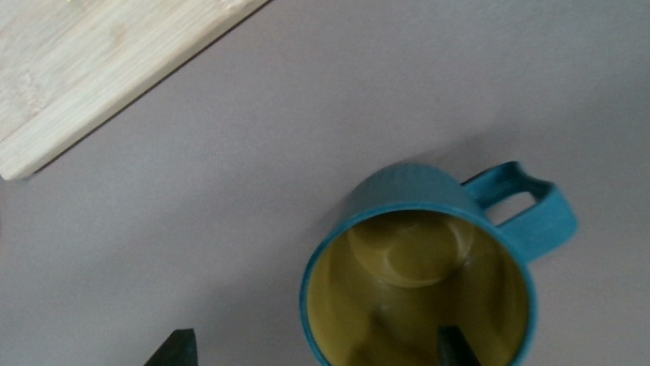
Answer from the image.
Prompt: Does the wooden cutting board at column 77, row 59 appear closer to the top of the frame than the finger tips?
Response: yes

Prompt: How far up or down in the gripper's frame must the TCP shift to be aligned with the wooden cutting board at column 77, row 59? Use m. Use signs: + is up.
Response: 0.120

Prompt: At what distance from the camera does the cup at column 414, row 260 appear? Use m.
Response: 0.223

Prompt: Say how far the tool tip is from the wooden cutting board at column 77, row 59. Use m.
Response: 0.193

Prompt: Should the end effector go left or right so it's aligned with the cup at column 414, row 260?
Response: right

